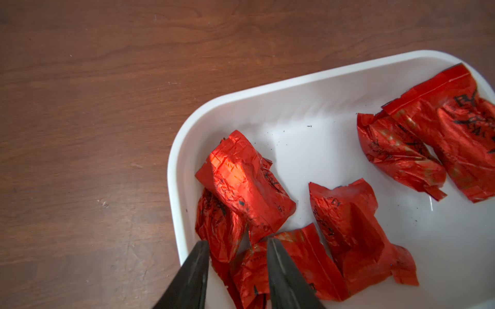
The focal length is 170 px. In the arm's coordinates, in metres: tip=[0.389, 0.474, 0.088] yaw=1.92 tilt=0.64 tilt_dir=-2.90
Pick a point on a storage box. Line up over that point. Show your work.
Storage box: pixel (294, 107)
Spot straight below the gripper: (237, 232)
Offset right in the image ~ 0.054 m
Offset up in the image ~ 0.101 m
Image right, in the arm's axes = (cos(yaw), sin(yaw)) = (cos(1.92), sin(1.92)) = (-0.342, 0.940)
Image up, in the arm's axes = (-sin(yaw), cos(yaw)) = (-0.940, -0.342)
Move = offset right * image right + offset up * image up = 0.054 * (-0.342, 0.940) + 0.101 * (-0.940, -0.342) = (-0.113, 0.016) m
Target = tip + move = (0.389, 0.474) + (-0.113, 0.016) = (0.276, 0.490) m
Distance to move = sqrt((-0.113)**2 + 0.016**2) = 0.114 m
Lined up to begin with (within 0.02 m)? 0.114 >= 0.02, so no
